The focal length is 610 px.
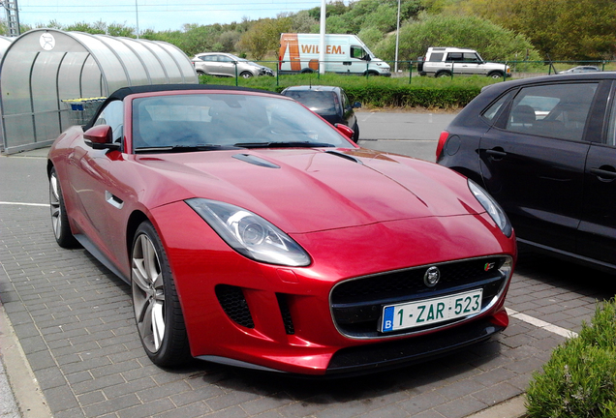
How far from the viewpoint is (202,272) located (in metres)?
2.82

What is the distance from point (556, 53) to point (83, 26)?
187 ft

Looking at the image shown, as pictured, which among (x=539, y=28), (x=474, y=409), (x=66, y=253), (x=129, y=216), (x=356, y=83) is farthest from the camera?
(x=539, y=28)

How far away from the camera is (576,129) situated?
4.52 metres

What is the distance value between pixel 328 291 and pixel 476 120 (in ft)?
10.8

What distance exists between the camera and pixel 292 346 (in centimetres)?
270

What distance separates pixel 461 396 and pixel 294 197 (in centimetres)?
126

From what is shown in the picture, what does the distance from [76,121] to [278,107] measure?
11401mm

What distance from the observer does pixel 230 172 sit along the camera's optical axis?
338 cm

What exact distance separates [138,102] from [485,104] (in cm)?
297

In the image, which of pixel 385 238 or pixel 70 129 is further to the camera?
pixel 70 129

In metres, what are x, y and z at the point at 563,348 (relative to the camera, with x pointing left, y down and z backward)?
(-1.10, 0.61, -2.64)

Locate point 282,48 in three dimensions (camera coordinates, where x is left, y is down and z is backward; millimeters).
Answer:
(1717, -10721, -40750)

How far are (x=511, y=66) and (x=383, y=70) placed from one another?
24.8ft

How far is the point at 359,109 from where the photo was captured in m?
28.0

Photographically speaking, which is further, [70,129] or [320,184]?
[70,129]

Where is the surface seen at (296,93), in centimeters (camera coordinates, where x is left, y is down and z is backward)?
(26, -268, -1412)

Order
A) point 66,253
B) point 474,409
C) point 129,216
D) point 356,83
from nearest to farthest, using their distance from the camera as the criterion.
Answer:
1. point 474,409
2. point 129,216
3. point 66,253
4. point 356,83

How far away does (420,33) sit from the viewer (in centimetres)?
5706

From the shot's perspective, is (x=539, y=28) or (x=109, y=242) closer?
(x=109, y=242)

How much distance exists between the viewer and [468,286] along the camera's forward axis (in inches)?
117

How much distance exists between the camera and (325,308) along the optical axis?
2629mm

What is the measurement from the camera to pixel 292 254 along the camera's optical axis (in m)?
2.69
